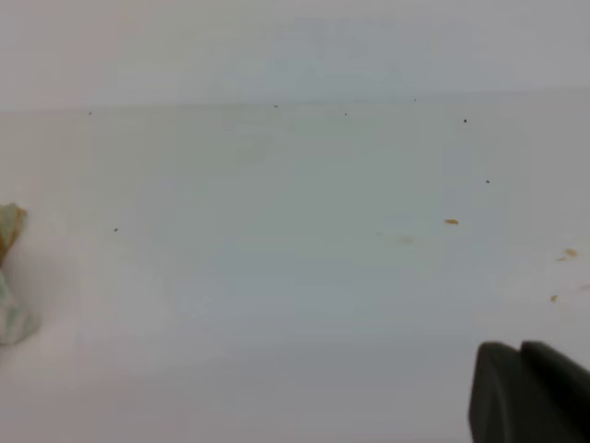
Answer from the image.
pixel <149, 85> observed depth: 45.3 cm
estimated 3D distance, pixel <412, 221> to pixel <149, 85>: 23.9 cm
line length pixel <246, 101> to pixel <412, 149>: 14.1 cm
